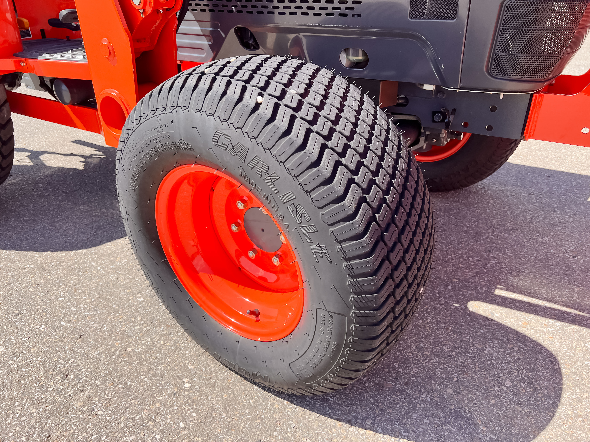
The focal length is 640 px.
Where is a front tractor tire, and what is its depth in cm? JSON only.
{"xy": [277, 218], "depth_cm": 93.7}
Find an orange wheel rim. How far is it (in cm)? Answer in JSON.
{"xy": [229, 253], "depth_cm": 119.0}
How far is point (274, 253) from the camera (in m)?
1.125
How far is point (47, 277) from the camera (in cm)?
137.8
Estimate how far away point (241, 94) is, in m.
0.927
